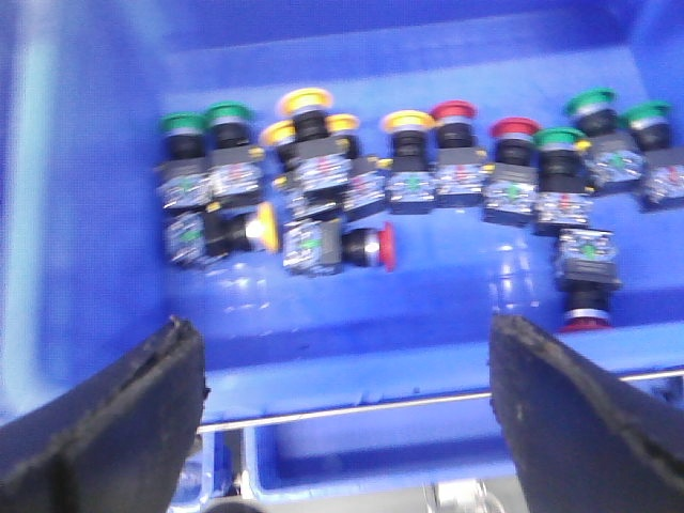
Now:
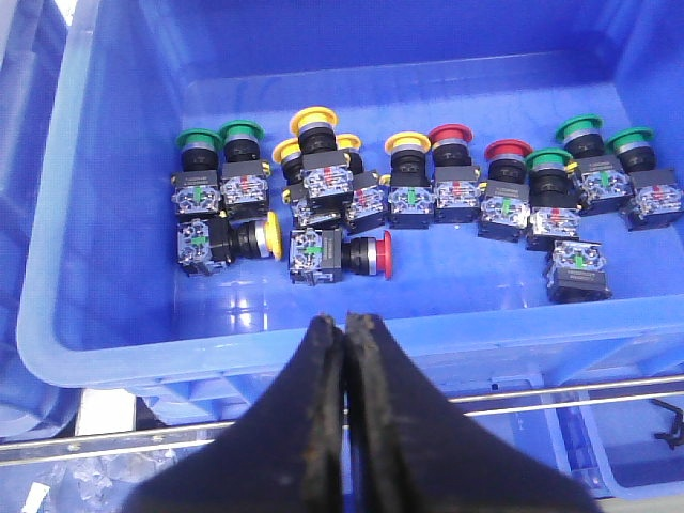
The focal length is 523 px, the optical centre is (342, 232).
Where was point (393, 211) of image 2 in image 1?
[394, 198]
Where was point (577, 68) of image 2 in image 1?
[590, 30]
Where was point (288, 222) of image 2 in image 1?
[284, 212]
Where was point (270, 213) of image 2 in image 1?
[265, 204]
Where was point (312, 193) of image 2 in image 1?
[308, 186]
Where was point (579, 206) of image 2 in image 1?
[591, 189]
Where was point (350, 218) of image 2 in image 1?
[349, 207]
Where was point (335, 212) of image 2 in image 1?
[332, 201]
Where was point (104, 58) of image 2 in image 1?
[72, 50]
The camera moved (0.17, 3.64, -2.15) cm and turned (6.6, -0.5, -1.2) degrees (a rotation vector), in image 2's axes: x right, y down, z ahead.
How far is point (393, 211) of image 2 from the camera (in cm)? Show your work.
Match in image 1: (394, 198)
Lens distortion: small
Corrected for the turn = (394, 198) rotated by (-6.6, 0.5, 1.2) degrees = (399, 259)
Disparity in y = 259 - 211 = 48 px
Pixels from centre = 259 - 232 = 27 px
Depth = (focal length * move down - pixels from centre * move ahead) / disparity = (523 * 3.64 - 27 * (-2.15)) / 48 = (1903.72 - (-58.05)) / 48 = 1961.77 / 48 = 40.9 cm
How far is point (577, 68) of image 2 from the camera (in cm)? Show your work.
Match in image 1: (590, 30)
Lens distortion: small
Corrected for the turn = (590, 30) rotated by (-6.6, 0.5, 1.2) degrees = (590, 101)
Disparity in y = 101 - 68 = 33 px
Pixels from centre = 101 - 232 = -131 px
Depth = (focal length * move down - pixels from centre * move ahead) / disparity = (523 * 3.64 - (-131) * (-2.15)) / 33 = (1903.72 - 281.65) / 33 = 1622.07 / 33 = 49.2 cm
